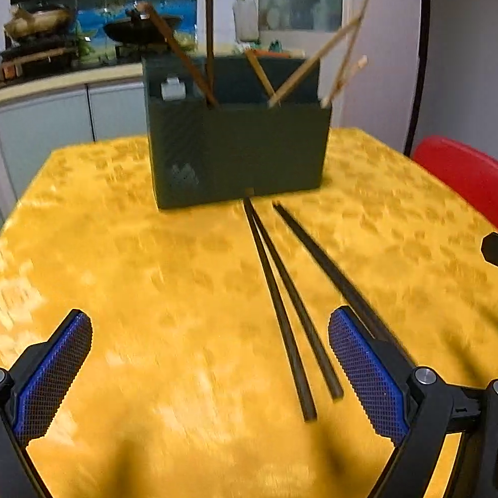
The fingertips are 7.9 cm off the work surface.
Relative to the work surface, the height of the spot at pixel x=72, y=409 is 0.0 cm.
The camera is 18.2 cm above the work surface.
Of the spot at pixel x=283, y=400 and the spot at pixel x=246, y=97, the spot at pixel x=246, y=97 is higher.
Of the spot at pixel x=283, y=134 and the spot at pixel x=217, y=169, the spot at pixel x=283, y=134 is higher.
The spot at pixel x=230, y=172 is 3.8 cm above the work surface.
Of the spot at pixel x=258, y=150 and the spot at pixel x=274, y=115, the spot at pixel x=274, y=115 is higher.
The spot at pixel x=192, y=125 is 9.6 cm above the work surface.
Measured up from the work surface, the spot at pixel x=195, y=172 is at 4.3 cm.
